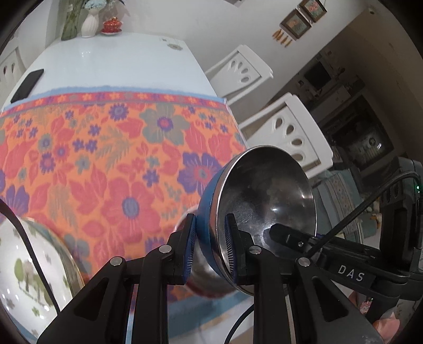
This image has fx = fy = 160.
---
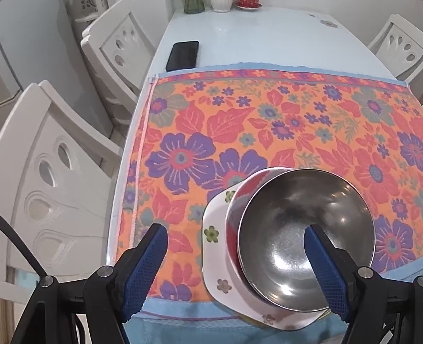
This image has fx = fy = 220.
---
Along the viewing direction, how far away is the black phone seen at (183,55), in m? 0.545 metres
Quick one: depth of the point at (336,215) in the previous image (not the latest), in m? 1.386 metres
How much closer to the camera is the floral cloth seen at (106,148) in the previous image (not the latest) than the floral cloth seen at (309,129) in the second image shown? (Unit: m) 0.118 metres
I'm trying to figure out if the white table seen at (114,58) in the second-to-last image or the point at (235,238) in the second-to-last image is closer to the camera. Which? The point at (235,238) in the second-to-last image
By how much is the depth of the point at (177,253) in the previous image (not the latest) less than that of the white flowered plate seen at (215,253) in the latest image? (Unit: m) 0.160 metres
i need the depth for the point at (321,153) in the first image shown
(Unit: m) 0.514 metres
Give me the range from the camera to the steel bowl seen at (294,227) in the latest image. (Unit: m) 0.184 metres
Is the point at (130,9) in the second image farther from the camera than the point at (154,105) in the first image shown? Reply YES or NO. YES
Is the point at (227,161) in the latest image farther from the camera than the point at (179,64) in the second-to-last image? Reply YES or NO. NO
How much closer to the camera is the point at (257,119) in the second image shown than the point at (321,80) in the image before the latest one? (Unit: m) 2.647 metres
